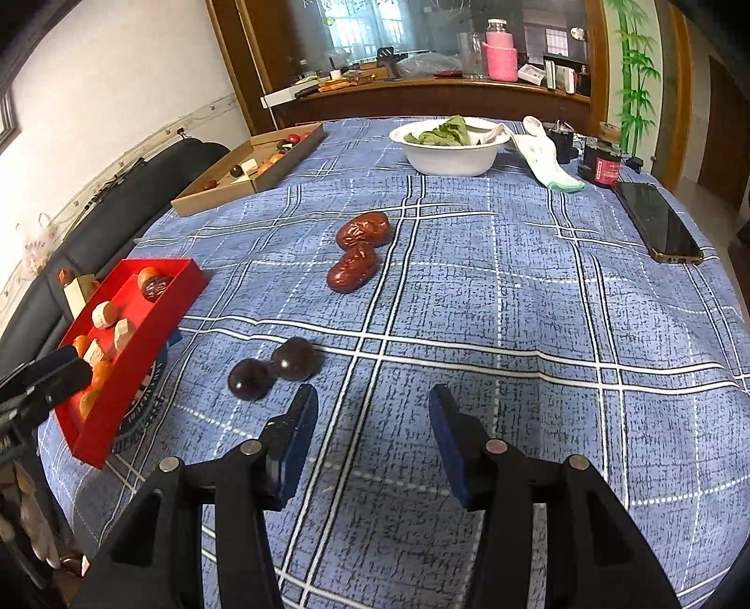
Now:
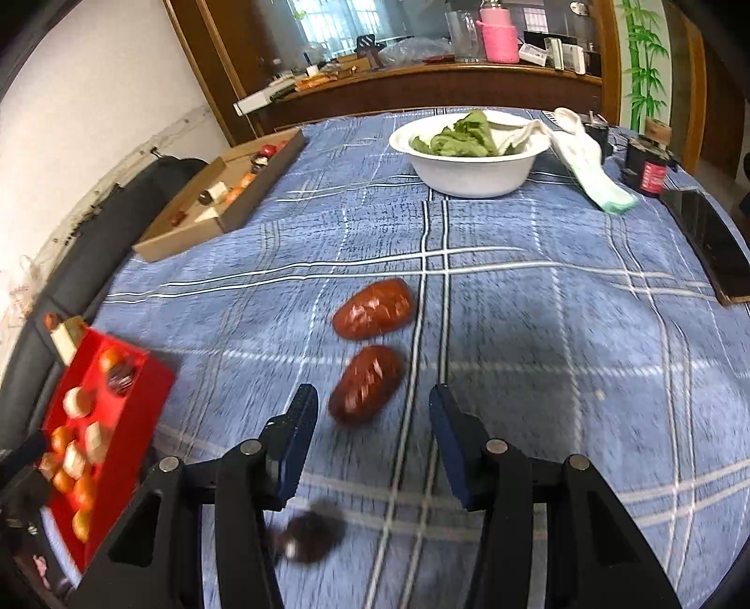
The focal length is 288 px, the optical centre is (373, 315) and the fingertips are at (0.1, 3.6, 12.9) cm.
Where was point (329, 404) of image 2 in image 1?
[327, 277]
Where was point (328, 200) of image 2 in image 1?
[340, 176]
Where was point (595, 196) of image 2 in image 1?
[542, 179]
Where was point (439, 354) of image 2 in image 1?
[404, 258]
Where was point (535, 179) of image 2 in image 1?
[501, 169]
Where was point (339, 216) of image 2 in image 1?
[347, 184]
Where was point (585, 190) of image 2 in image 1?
[535, 175]
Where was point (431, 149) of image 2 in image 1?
[418, 141]
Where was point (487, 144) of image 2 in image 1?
[462, 141]
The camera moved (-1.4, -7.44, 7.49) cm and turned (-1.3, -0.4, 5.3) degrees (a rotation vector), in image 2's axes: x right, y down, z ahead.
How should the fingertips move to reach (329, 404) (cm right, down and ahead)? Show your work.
Match in image 1: (327, 277)
Lens distortion: small
With the camera's turn undone = (327, 277) rotated by (1.3, 0.4, -5.3) degrees = (325, 275)
Disparity in y = 275 - 404 = -129 px
Pixels from centre = 275 - 315 = -40 px
Depth = (focal length * move down - pixels from centre * move ahead) / disparity = (288 * (-7.44) - (-40) * 7.49) / (-129) = (-2142.72 - (-299.6)) / (-129) = -1843.12 / (-129) = 14.3 cm
Right of the camera ≈ -2.3 cm
Down from the camera ≈ 4.6 cm
From the fingertips = (right, down, depth) - fingertips = (-2.3, 4.6, 14.3) - (0.1, 3.6, 12.9) = (-2.4, 1.0, 1.4) cm
Would the fingertips close on that exact spot? maybe
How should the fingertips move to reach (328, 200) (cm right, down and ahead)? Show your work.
Match in image 1: (340, 176)
Lens distortion: too large to triangulate
Estimated depth ≈ 28.7 cm
Right of the camera ≈ -4.9 cm
Down from the camera ≈ -12.3 cm
From the fingertips = (right, down, depth) - fingertips = (-4.9, -12.3, 28.7) - (0.1, 3.6, 12.9) = (-5.0, -15.9, 15.8) cm
Would the fingertips close on that exact spot? no
